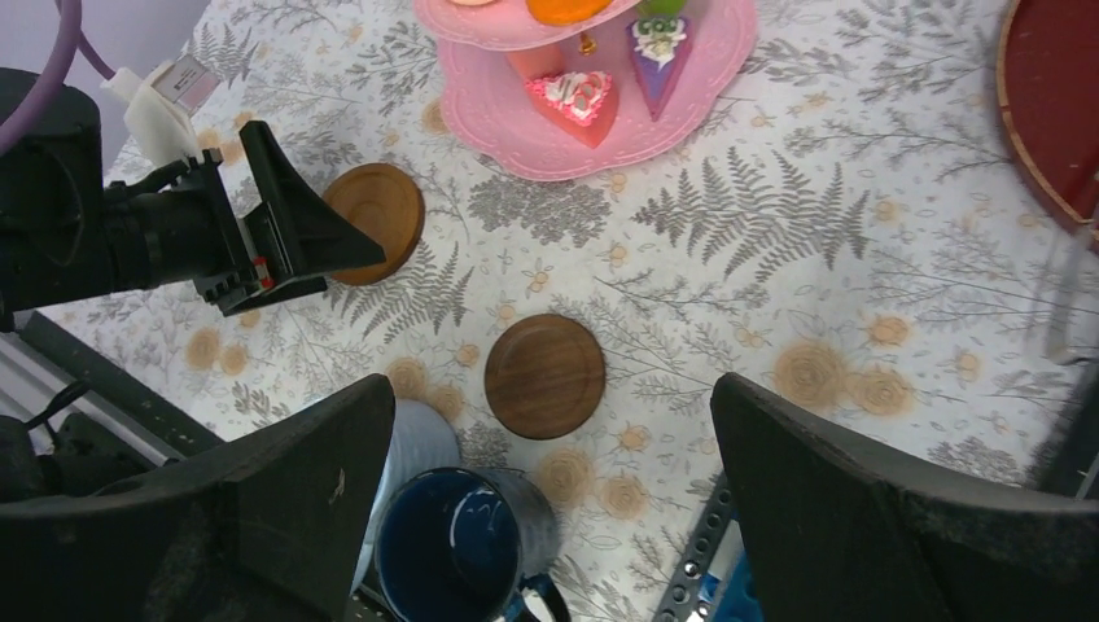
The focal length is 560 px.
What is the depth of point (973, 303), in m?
0.336
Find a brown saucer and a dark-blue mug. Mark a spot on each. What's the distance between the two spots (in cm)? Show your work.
Brown saucer: at (547, 368), depth ≈ 39.9 cm
Dark-blue mug: at (467, 550), depth ≈ 37.7 cm
Difference across the image ≈ 13.2 cm
Depth difference = 39.9 − 37.7 = 2.2 cm
Distance = √(difference across the image² + depth difference²) = √(13.2² + 2.2²) = 13.4 cm
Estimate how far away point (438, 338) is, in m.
0.437
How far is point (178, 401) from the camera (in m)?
0.499
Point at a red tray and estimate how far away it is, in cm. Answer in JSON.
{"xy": [1047, 68], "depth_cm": 35.5}
